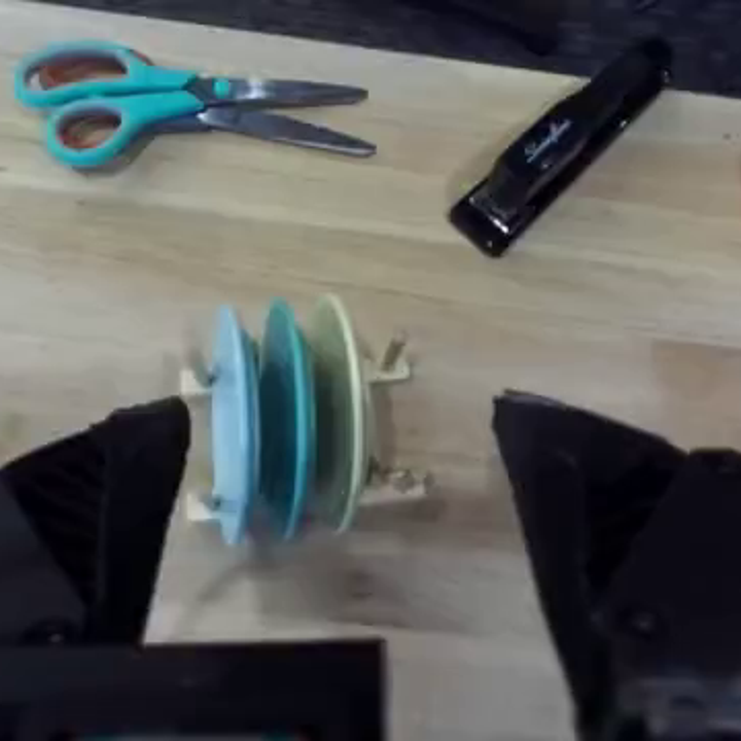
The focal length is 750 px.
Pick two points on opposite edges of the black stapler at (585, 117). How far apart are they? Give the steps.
True size ~ 18.0 cm
Endpoints: (467, 238), (662, 40)
Apparent size = sqrt((662 - 467)**2 + (238 - 40)**2) = 278 px
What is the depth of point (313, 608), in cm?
39.8
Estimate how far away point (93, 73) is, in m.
0.462
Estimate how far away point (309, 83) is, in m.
0.479
